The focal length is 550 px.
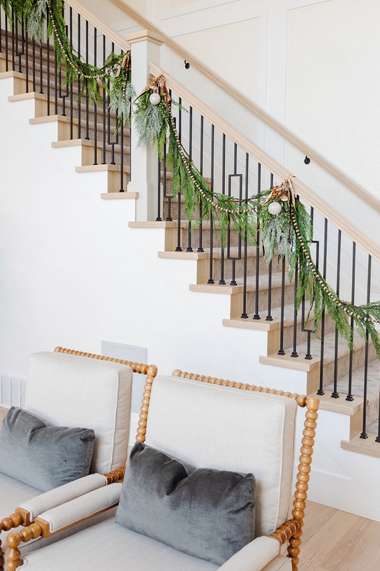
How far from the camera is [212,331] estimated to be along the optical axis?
3.26 meters

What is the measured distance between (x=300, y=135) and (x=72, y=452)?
10.5 ft

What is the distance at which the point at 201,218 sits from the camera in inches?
123

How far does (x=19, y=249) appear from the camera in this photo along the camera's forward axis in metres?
4.21

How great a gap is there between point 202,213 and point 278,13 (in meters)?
2.18

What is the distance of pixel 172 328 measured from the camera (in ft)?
11.2

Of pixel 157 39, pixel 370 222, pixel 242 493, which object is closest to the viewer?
pixel 242 493

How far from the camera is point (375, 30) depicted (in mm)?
3966

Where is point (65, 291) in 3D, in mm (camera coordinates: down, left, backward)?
(39, 890, -3959)

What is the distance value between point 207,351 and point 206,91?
2.75 meters

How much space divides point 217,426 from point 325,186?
2.90m

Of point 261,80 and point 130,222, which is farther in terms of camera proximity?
point 261,80

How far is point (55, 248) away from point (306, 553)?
100 inches

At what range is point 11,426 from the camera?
93.0 inches

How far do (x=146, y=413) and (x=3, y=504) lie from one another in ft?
2.10

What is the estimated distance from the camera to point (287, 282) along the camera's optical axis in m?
3.90

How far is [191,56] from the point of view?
4821 mm

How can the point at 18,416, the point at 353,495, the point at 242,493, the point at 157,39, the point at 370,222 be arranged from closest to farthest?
the point at 242,493, the point at 18,416, the point at 353,495, the point at 157,39, the point at 370,222

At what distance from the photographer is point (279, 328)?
3158mm

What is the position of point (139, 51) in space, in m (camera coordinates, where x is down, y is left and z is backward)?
(-1.45, 0.31, -3.39)

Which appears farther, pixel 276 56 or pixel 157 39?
pixel 276 56

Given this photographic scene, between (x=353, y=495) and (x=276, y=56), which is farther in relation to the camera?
(x=276, y=56)

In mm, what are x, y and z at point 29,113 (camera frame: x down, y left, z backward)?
(-1243, 1160, -3964)
